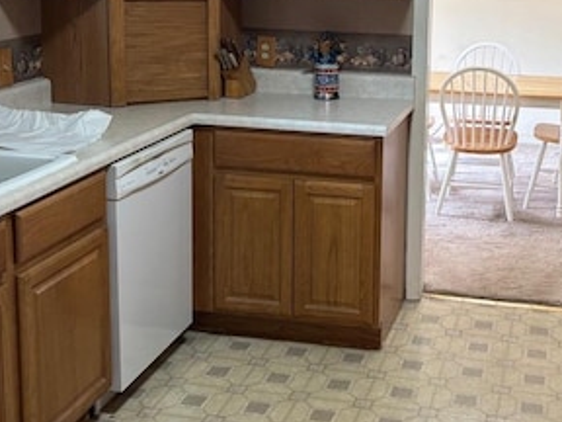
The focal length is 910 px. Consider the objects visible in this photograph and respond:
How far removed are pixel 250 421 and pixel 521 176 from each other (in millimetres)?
3463

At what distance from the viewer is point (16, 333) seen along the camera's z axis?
254cm

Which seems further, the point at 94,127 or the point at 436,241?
the point at 436,241

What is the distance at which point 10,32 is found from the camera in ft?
11.0

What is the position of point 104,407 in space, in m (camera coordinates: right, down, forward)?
(-0.56, 0.63, 3.14)

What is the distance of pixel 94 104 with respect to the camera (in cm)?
355

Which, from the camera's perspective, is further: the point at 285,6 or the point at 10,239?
the point at 285,6

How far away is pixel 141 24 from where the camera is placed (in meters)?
3.53

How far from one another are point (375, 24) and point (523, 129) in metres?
3.39

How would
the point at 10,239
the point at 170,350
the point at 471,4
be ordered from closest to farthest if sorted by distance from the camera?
the point at 10,239 → the point at 170,350 → the point at 471,4

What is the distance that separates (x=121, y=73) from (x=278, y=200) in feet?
2.53

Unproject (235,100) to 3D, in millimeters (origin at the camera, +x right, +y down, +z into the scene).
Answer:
(-182, -446, 3688)

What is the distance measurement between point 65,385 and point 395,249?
1431mm

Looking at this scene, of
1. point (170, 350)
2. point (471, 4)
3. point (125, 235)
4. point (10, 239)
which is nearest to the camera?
point (10, 239)

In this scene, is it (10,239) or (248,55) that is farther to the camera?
(248,55)

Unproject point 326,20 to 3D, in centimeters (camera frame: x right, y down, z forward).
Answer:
(19, -80, 379)

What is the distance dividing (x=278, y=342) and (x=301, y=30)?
1.29 metres

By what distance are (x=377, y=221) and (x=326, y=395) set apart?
0.63 metres

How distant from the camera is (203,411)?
3.12 meters

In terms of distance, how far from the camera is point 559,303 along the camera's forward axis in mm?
3896

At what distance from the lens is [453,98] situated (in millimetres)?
5039

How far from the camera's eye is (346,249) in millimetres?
3393

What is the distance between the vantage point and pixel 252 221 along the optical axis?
3477 millimetres
